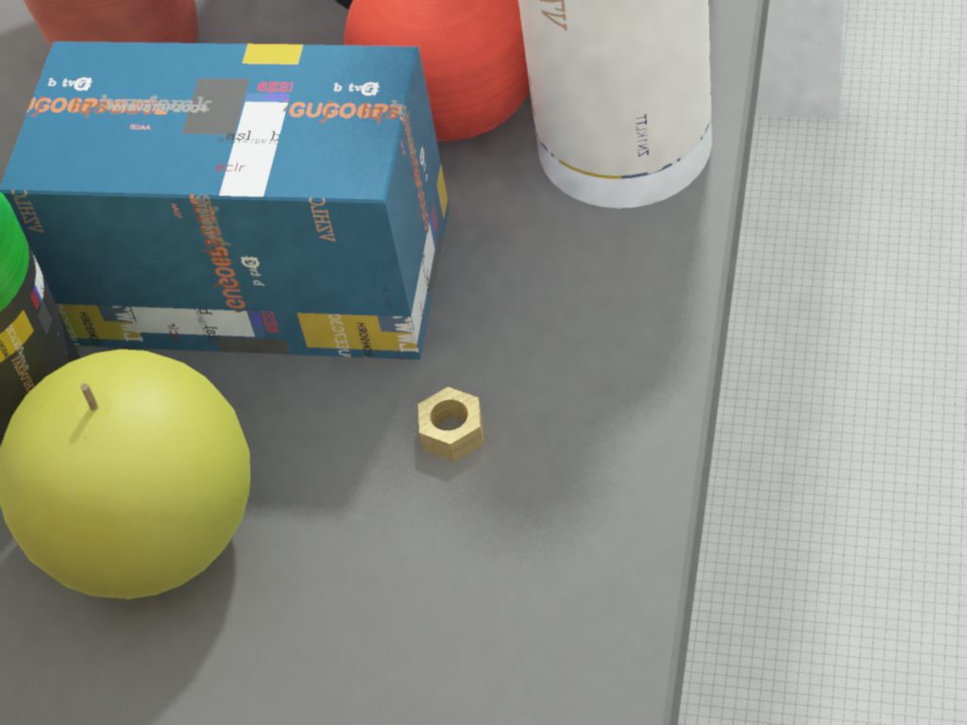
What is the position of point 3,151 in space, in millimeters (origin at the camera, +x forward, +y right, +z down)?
(727, -178, -78)

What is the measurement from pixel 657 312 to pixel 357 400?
0.338ft

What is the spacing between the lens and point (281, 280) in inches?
24.48

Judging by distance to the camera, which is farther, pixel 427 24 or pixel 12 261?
pixel 427 24

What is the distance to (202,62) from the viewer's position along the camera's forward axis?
24.75 inches

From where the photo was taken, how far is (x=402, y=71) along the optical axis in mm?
616

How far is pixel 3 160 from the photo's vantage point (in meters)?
0.725

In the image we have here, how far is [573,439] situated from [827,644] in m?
0.775

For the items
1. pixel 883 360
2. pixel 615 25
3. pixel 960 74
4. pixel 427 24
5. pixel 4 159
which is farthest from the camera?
pixel 960 74

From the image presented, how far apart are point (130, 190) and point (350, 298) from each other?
0.077 m

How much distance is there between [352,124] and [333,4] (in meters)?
0.165

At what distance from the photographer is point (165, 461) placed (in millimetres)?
558

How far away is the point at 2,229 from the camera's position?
0.568 meters

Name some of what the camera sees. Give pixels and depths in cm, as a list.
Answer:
- nut [447, 410]: 62.8 cm

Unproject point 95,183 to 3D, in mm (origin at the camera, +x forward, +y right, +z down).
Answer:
(602, -119, -55)

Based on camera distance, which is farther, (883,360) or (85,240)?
(883,360)

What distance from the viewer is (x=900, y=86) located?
1654mm

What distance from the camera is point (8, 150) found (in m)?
0.728
